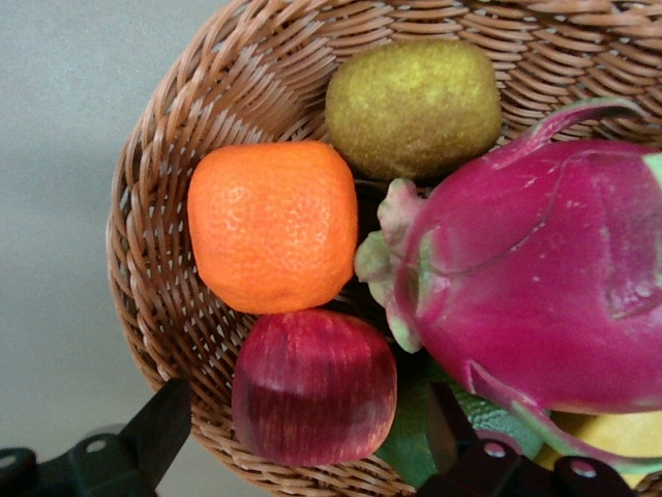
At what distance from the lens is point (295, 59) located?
0.507 feet

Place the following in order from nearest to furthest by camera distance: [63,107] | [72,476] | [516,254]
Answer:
[72,476] → [516,254] → [63,107]

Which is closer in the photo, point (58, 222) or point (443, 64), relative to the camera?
point (443, 64)

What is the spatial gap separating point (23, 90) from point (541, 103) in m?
0.26

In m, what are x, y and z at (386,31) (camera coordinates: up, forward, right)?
(0.083, 0.149, 0.020)

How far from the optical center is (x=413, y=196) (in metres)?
0.15

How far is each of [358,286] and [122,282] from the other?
0.322 feet

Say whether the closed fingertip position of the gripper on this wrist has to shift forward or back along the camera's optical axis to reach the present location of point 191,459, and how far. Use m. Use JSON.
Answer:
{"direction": "forward", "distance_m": 0.099}

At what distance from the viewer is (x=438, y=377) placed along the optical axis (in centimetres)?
17.3

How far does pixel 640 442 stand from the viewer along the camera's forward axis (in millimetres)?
173

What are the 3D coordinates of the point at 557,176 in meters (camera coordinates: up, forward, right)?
(0.023, 0.120, 0.067)

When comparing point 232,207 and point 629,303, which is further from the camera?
point 232,207

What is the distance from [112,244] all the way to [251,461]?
11.7 centimetres

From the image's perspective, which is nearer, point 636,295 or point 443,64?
point 636,295

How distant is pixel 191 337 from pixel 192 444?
117 millimetres

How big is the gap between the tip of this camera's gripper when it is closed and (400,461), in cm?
5.3

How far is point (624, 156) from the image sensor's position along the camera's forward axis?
0.12 metres

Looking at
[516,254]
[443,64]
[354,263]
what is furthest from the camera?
[354,263]

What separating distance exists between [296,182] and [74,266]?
6.82 inches

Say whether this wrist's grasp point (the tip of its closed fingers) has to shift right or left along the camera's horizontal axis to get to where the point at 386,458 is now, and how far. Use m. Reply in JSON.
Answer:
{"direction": "right", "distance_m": 0.035}

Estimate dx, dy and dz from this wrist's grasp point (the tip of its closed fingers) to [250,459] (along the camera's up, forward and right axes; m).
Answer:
(-0.035, 0.024, -0.029)

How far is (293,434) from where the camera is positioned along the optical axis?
0.482ft

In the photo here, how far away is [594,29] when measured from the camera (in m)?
0.14

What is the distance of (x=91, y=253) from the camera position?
0.765 ft

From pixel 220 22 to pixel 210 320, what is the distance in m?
0.13

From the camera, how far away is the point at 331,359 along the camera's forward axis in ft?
0.50

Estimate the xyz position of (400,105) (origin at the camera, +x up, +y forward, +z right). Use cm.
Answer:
(5.2, 14.0, 2.3)
